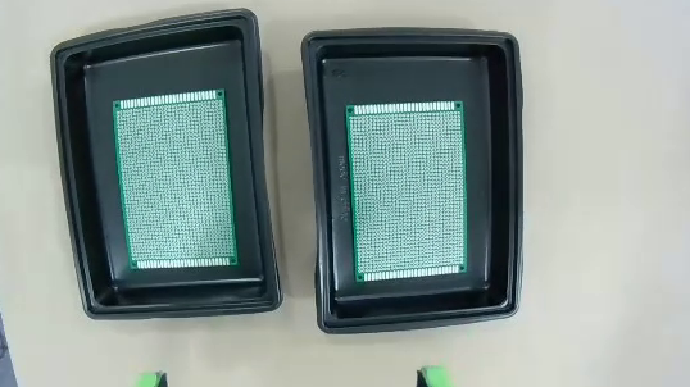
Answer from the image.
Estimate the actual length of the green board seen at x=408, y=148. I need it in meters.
approximately 0.118 m

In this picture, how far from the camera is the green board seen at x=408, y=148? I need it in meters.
approximately 0.297 m

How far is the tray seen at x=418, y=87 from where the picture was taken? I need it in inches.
approximately 11.3 in

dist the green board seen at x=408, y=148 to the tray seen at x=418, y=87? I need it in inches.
approximately 1.6 in

